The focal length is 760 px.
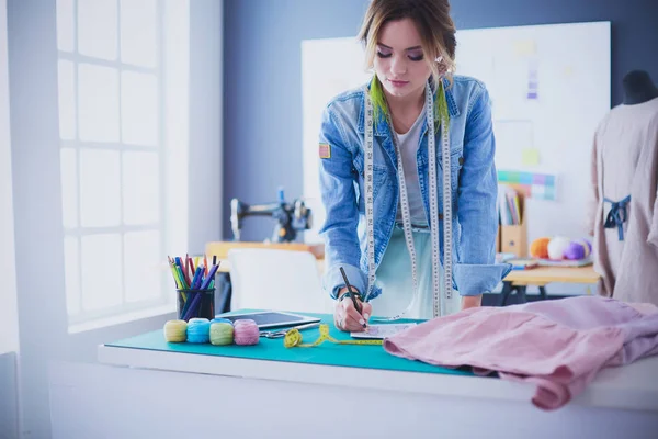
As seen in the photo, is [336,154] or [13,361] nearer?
[336,154]

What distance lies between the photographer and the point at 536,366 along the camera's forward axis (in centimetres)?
122

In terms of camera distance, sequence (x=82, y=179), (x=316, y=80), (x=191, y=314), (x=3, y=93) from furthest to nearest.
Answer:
1. (x=316, y=80)
2. (x=82, y=179)
3. (x=3, y=93)
4. (x=191, y=314)

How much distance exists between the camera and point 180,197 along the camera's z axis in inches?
179

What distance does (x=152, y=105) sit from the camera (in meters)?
4.45

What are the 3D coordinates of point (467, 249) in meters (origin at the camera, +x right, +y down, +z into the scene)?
(0.36, 0.08, 1.95)

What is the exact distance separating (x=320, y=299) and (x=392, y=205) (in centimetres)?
120

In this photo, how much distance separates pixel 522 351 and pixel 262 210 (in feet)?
9.38

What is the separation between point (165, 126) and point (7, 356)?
184 cm

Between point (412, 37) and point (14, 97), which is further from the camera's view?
point (14, 97)

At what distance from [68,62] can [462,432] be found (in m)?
3.10

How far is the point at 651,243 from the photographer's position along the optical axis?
3.13 meters

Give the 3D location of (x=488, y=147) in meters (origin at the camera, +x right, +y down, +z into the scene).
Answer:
(0.42, -0.19, 2.00)

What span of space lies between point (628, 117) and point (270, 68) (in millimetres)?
2336

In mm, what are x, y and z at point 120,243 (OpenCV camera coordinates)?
(-1138, 128, 4129)

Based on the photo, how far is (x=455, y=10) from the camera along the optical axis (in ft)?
14.4

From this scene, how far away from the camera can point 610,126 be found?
342cm

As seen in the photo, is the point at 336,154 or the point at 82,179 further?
the point at 82,179

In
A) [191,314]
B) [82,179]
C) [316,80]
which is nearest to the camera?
[191,314]

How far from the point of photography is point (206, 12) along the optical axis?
15.4 ft

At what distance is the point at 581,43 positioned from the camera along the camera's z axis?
4.16m

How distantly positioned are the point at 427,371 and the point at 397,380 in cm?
5

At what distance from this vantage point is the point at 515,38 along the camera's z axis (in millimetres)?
4277
